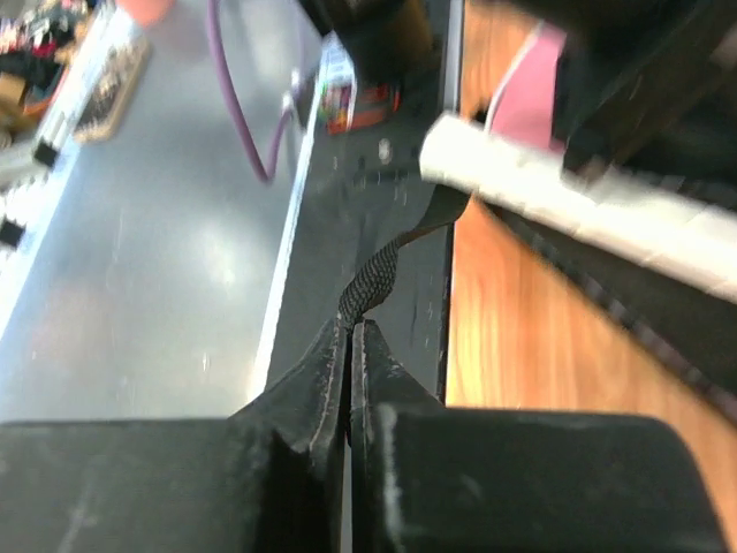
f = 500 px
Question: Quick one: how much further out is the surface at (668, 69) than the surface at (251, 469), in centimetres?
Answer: 9.0 centimetres

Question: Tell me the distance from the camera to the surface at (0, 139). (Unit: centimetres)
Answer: 301.9 centimetres

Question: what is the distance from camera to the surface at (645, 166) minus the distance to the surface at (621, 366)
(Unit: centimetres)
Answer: -7.1 centimetres

